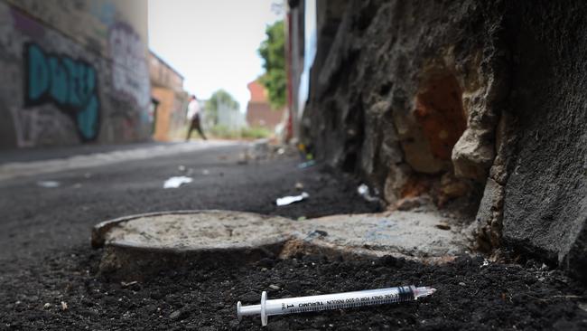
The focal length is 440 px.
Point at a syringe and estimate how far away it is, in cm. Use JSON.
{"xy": [332, 301], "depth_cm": 27.7}
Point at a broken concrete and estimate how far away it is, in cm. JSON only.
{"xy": [265, 238], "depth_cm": 33.1}
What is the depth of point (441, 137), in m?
0.39
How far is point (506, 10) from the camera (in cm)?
29.6
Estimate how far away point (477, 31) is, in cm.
31.6
